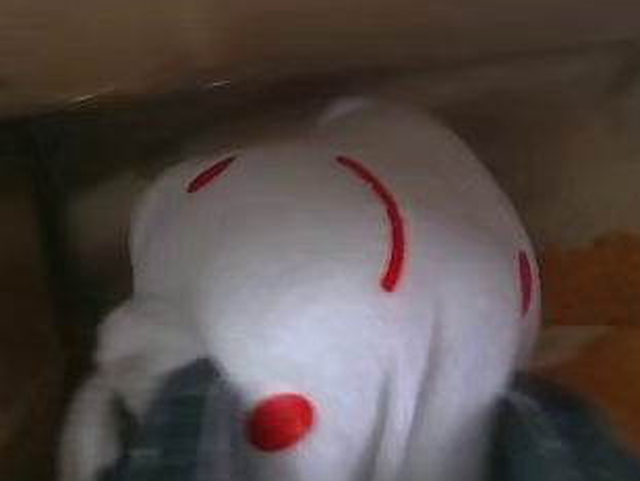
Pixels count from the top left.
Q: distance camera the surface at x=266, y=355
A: Roughly 8.3 cm.
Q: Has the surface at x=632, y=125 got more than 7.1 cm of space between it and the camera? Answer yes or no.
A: Yes.
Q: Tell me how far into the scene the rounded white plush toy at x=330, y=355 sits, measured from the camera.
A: Roughly 8.3 cm.
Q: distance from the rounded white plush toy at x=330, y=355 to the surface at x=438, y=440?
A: Roughly 1.4 cm.
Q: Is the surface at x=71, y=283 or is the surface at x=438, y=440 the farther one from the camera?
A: The surface at x=71, y=283.
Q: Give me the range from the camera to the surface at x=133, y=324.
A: Roughly 9.5 cm.
